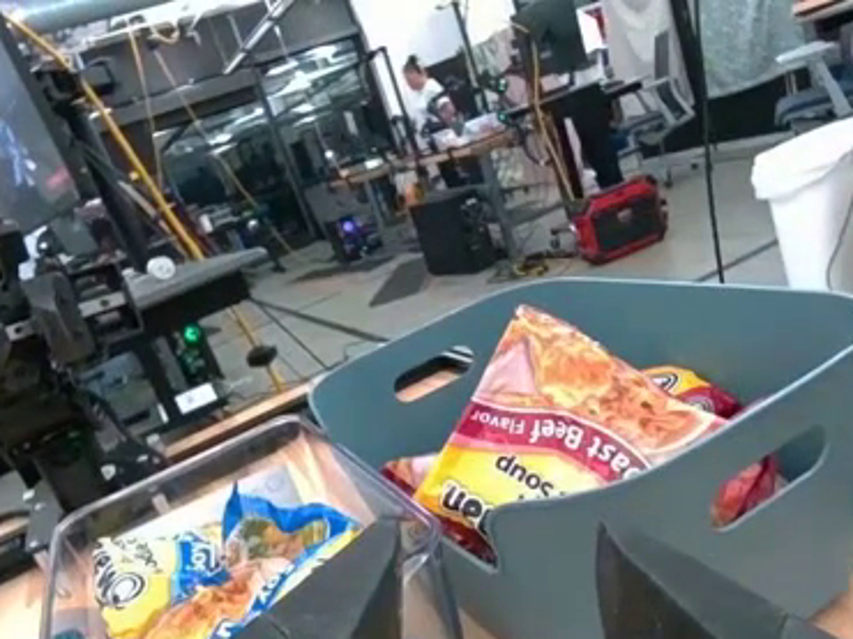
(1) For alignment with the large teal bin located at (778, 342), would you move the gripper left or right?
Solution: Right!
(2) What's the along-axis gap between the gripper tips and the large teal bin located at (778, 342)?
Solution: About 0.240m along the axis.
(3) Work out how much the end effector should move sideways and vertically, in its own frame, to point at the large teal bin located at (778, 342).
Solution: You'd move 0.144m to the right and 0.033m down.
